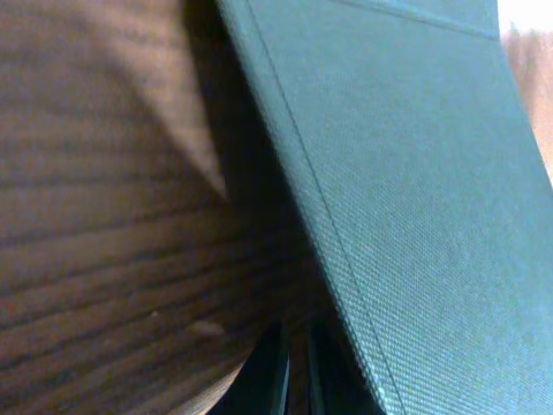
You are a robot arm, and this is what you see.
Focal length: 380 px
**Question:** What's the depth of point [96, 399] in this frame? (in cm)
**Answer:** 7.0 centimeters.

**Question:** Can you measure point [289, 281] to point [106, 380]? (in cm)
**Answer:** 5.3 centimeters.

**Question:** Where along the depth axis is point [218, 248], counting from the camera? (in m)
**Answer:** 0.087 meters.

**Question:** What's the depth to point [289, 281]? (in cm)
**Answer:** 11.0 centimeters.

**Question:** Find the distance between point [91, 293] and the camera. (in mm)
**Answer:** 67 millimeters.

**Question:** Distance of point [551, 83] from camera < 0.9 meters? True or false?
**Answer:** True.

